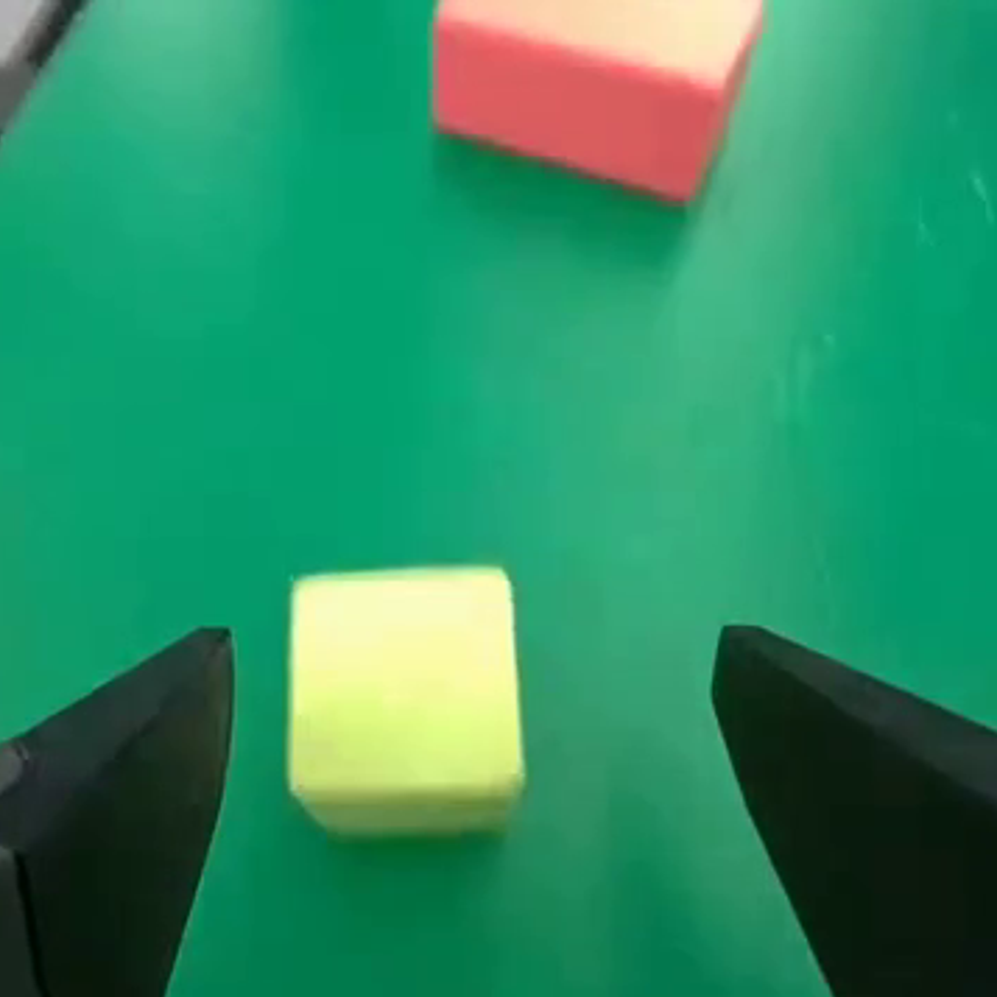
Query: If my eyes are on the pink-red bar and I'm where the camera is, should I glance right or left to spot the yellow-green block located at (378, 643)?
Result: Left
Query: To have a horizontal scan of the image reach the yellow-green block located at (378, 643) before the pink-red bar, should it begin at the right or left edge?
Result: Left
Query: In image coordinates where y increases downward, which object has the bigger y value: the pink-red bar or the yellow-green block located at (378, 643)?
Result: The yellow-green block
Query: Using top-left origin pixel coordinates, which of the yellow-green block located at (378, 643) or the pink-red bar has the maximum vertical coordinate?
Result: The yellow-green block
